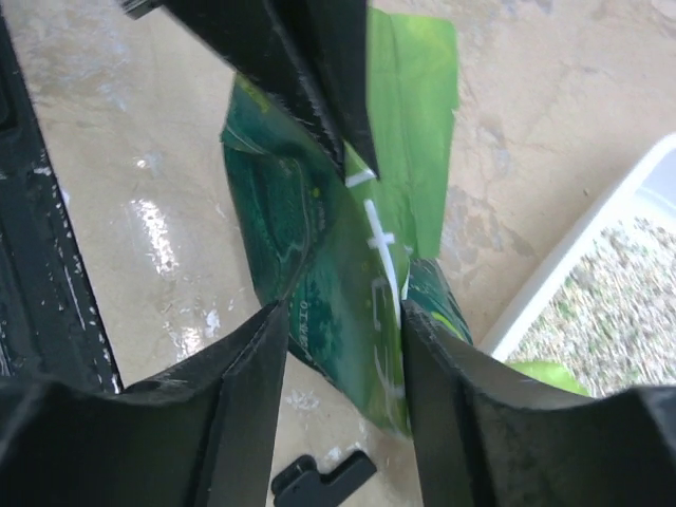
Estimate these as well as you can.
The estimated depth of the bag at (338,238) from the camera is 16.5 cm.
The scene depth at pixel (82,373) is 28.8 cm.
Pixel (381,334) is at a depth of 14.8 cm.
From the lens, pixel (522,110) is about 37.1 cm away.
Of pixel (329,233) and pixel (17,297), the camera is closer to pixel (329,233).
The scene depth at pixel (144,393) is 6.9 cm.
From where the picture was taken, pixel (652,381) is about 33.0 cm away.
